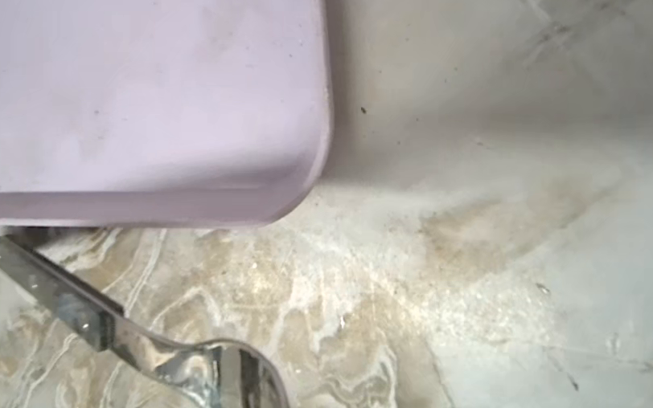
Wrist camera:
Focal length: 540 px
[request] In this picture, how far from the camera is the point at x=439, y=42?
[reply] 0.158 m
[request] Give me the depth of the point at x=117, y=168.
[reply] 0.202 m
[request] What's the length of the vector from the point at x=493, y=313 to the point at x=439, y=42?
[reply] 0.080 m
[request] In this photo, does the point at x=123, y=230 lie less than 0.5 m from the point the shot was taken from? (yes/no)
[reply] Yes
